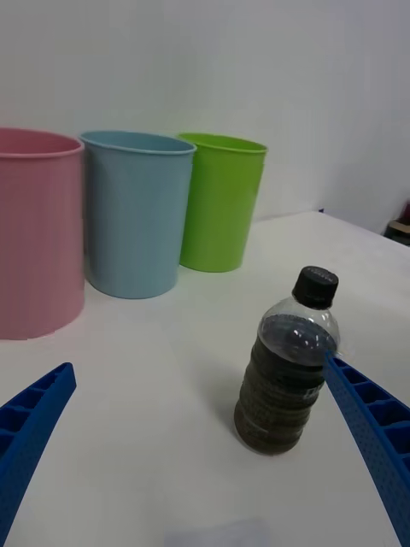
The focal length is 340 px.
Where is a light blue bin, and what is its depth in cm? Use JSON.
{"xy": [136, 200], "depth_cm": 44.2}
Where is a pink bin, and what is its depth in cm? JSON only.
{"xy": [42, 278], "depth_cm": 38.9}
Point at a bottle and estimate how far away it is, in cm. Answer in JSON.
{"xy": [285, 371], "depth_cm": 26.8}
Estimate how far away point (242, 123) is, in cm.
71.3
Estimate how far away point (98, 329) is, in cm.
45.0
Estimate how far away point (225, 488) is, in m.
0.285
